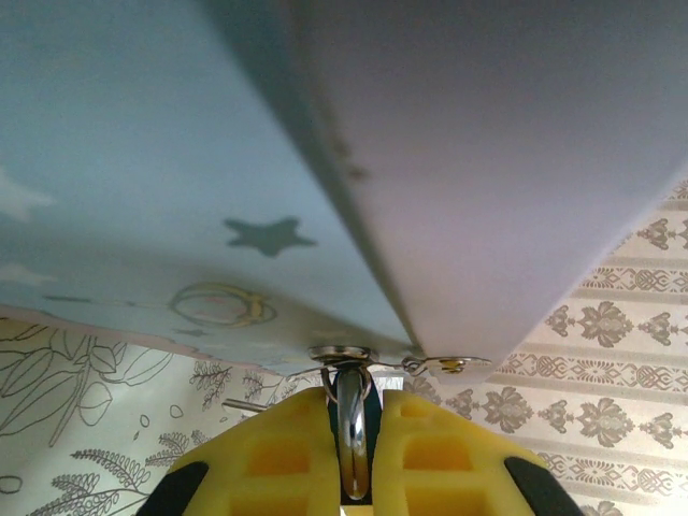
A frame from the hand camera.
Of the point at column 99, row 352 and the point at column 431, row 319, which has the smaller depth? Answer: That would be the point at column 431, row 319.
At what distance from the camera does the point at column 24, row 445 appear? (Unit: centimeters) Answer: Approximately 8.1cm.
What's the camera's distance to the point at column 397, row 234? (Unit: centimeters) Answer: The point at column 397, row 234 sits about 4.8cm away.
